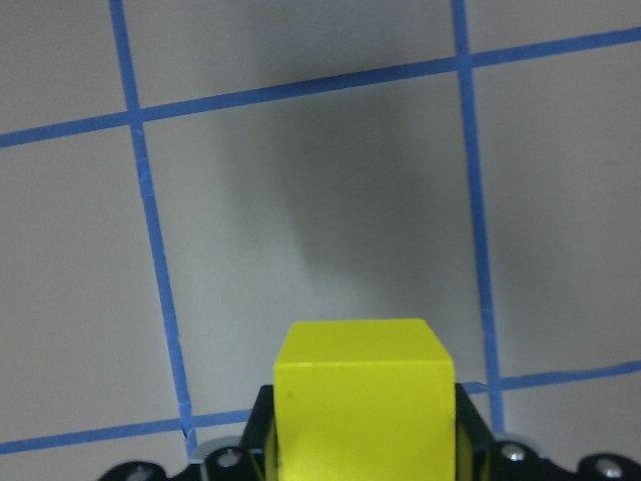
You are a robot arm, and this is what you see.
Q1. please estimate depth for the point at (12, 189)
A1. About 34.7 centimeters.

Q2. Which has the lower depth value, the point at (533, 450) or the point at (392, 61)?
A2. The point at (533, 450) is nearer the lens.

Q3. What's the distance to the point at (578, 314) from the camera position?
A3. The point at (578, 314) sits about 34.4 centimeters away.

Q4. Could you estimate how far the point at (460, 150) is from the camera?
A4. Roughly 33.5 centimeters from the viewpoint.

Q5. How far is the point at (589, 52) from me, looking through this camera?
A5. That's 32.5 centimeters.

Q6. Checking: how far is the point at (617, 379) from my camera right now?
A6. I'd estimate 34.7 centimeters.

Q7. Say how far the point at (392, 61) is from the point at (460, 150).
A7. The distance is about 8.0 centimeters.

